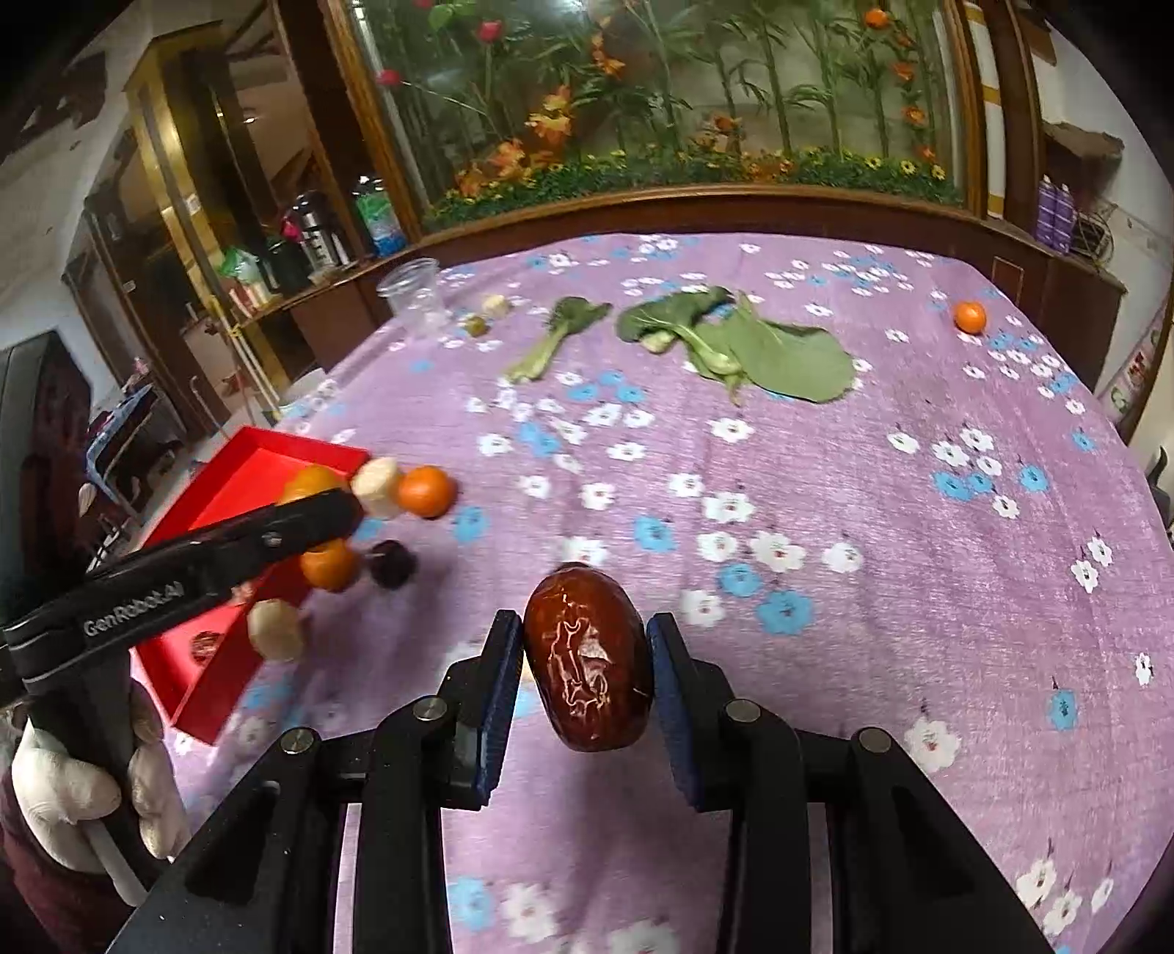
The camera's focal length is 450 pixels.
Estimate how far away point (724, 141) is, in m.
0.90
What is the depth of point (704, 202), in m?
0.99
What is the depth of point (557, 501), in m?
0.26
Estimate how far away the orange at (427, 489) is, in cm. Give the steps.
Actual size ~ 3.2 cm
Edge pixels: (417, 515), (437, 467)
Size in pixels = sqrt((437 - 417)**2 + (515 - 467)**2) = 52 px
Distance from the camera = focal length * actual size / size in pixels = 450 * 3.2 / 52 = 27.7 cm
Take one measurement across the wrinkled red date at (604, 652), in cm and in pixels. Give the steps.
Actual size ~ 3.0 cm
Edge pixels: (532, 671), (646, 642)
Size in pixels = sqrt((646 - 532)**2 + (671 - 642)**2) = 118 px
